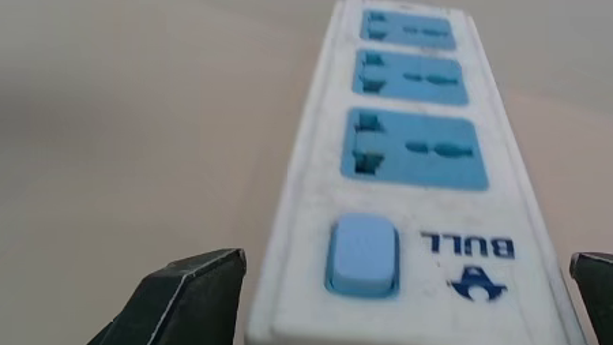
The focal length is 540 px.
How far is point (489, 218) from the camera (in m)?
0.113
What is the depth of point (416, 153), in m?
0.131
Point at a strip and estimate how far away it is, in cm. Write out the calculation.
Location: (416, 254)
Endpoints: (276, 215), (567, 293)
Size in pixels = sqrt((567 - 276)**2 + (293 - 215)**2) = 301 px
Physical size ~ 5.8 cm
Depth = focal length * physical size / size in pixels = 540 * 5.8 / 301 = 10.4 cm
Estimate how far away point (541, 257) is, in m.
0.104
